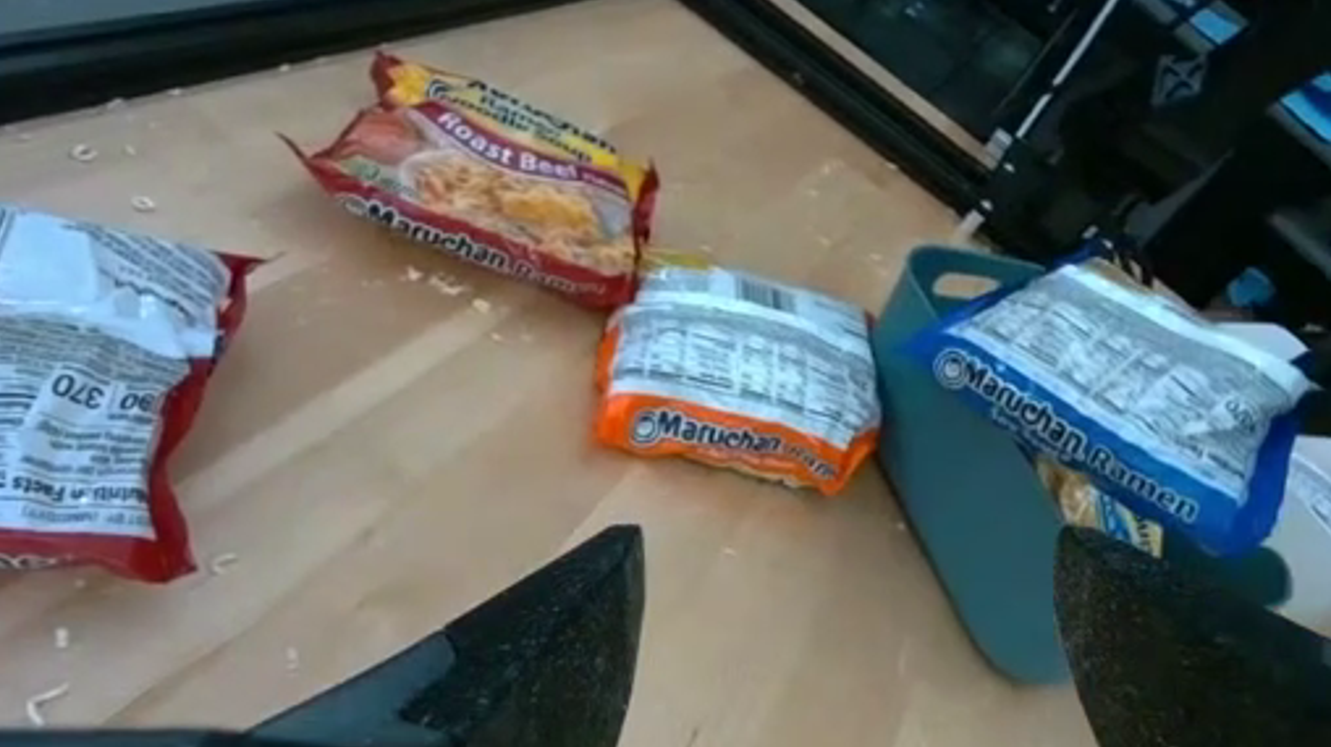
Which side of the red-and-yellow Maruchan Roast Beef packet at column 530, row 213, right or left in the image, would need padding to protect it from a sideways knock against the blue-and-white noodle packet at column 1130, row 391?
Right
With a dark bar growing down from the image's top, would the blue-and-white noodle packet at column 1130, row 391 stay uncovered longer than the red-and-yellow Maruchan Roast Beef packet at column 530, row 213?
Yes
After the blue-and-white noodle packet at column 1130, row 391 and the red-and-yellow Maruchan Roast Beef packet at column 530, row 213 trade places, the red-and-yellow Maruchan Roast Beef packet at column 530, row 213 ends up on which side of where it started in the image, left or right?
Right
